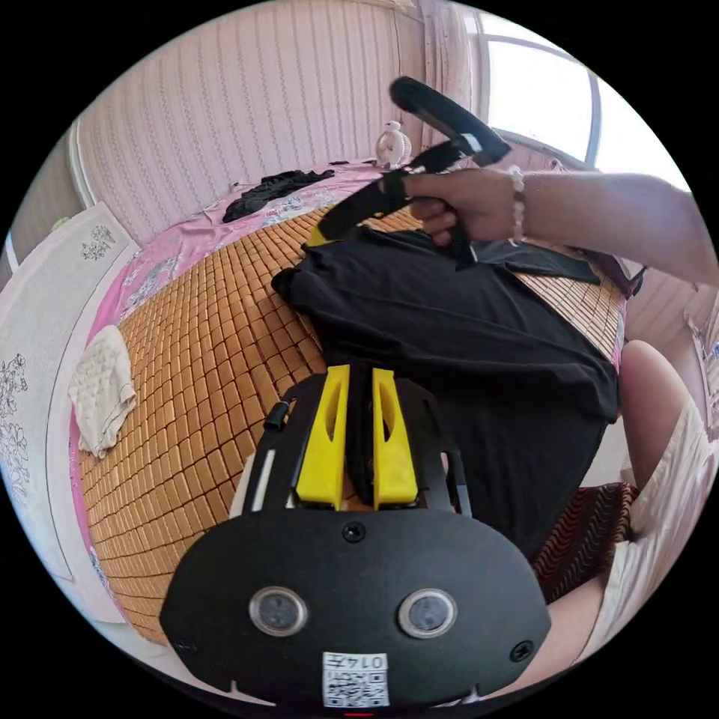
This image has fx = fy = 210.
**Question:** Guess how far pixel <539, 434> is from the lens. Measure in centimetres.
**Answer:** 24 centimetres

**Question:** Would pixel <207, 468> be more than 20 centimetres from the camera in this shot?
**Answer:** yes

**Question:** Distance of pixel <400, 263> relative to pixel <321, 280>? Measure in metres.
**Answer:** 0.19 metres

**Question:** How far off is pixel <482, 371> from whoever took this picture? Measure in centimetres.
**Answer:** 30 centimetres

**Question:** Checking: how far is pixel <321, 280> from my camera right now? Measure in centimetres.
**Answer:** 40 centimetres

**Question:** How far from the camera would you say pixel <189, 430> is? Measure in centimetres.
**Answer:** 28 centimetres

